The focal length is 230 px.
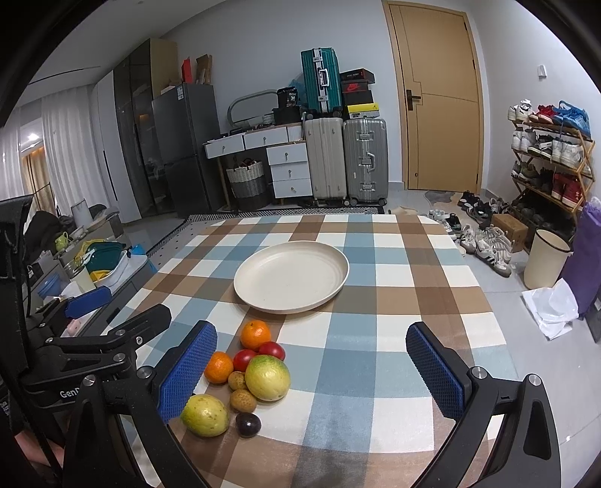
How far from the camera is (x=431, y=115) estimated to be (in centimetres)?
220.6

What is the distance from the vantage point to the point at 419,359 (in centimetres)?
9.0

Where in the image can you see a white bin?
(544, 262)

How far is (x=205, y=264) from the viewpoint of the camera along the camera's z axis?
1.645ft

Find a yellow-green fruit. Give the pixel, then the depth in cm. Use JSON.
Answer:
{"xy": [206, 415], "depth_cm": 16.9}

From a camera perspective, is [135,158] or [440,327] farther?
[135,158]

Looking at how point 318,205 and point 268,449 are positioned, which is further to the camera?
point 318,205

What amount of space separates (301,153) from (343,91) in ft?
2.613

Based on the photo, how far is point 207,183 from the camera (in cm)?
249.9

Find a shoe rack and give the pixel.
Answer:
(552, 158)

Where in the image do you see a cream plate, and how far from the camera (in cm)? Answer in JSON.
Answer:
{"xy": [291, 275], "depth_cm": 42.7}

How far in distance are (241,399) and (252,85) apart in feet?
10.366

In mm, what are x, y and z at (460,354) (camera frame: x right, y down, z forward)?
(199, 127, 242)

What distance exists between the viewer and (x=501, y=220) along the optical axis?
1289 mm

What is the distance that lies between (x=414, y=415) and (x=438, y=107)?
3227mm

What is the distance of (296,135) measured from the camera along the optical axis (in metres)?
2.007

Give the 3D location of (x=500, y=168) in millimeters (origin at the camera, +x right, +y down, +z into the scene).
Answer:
(2388, -1154, 2011)

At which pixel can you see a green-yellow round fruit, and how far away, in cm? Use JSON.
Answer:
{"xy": [268, 377], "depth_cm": 21.1}

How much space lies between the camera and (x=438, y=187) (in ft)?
8.917

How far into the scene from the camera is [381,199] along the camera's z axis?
218.8 cm

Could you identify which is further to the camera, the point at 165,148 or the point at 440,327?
the point at 165,148

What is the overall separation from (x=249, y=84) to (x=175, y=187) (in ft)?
5.406
